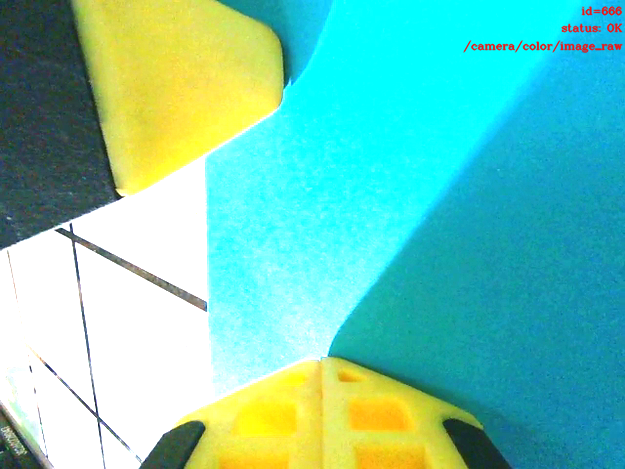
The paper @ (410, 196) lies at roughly 71 millimetres from the camera.
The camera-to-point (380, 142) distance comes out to 73 millimetres.
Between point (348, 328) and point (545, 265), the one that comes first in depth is point (545, 265).
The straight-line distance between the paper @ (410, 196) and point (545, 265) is 25 millimetres.
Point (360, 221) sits 79 millimetres from the camera.
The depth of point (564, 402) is 63 millimetres.
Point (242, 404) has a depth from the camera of 70 millimetres.
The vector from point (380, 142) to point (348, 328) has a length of 41 millimetres.
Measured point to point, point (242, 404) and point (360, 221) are 42 millimetres apart.
